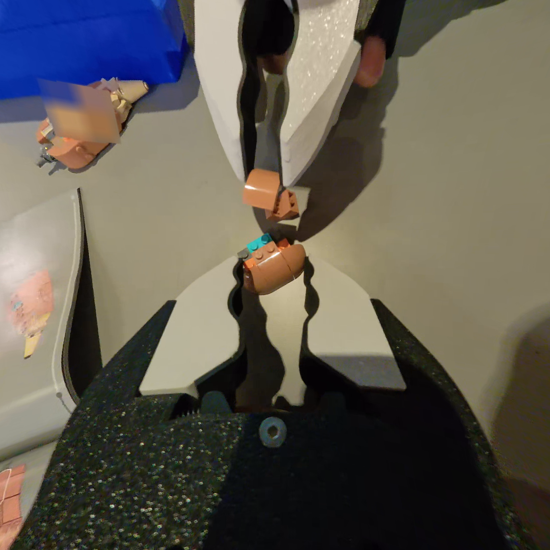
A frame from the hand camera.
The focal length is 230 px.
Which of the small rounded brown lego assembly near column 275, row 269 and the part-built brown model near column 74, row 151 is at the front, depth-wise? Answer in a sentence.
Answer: Weighing the small rounded brown lego assembly near column 275, row 269 against the part-built brown model near column 74, row 151 for camera distance, the nearer is the small rounded brown lego assembly.
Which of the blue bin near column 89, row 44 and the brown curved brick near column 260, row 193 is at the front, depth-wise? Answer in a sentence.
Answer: Weighing the blue bin near column 89, row 44 against the brown curved brick near column 260, row 193 for camera distance, the nearer is the brown curved brick.
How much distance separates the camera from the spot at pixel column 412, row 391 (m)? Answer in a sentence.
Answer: Along the camera's viewing axis, the spot at pixel column 412, row 391 is 0.061 m out.
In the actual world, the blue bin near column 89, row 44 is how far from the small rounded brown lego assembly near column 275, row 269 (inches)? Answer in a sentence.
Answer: The distance separating the blue bin near column 89, row 44 and the small rounded brown lego assembly near column 275, row 269 is roughly 9.1 in.
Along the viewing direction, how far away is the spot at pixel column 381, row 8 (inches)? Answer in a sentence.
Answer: The spot at pixel column 381, row 8 appears at a camera distance of 3.4 in.
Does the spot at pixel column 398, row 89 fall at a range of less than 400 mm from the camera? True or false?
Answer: true
